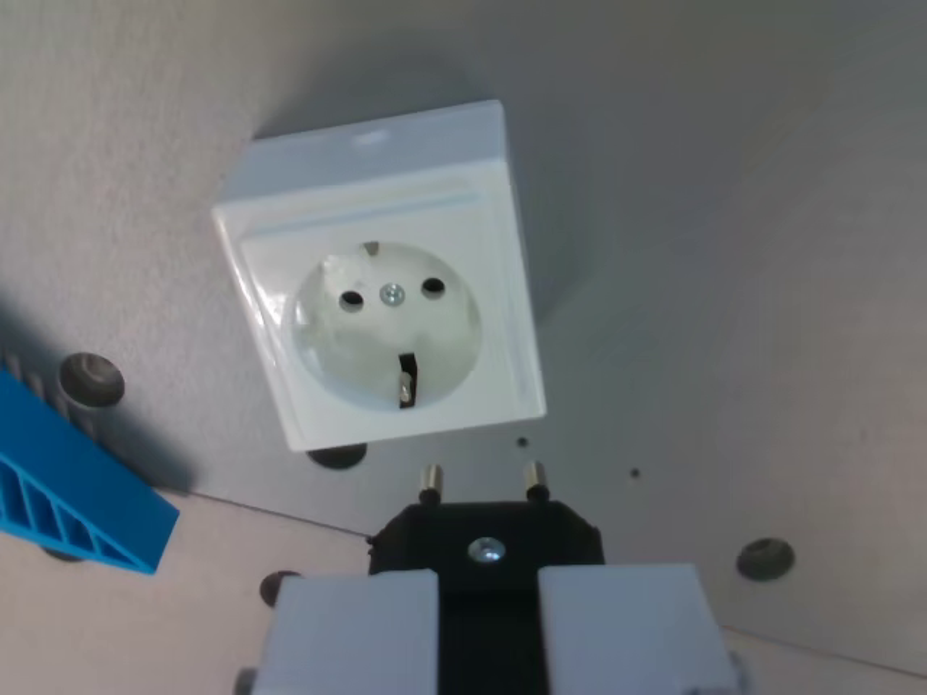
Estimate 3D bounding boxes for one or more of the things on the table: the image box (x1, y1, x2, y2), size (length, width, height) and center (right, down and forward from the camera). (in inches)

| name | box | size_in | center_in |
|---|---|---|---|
| white power socket | [213, 101, 546, 450] | [2.3, 2.3, 2.0] | [-0.6, -0.7, 8.1] |

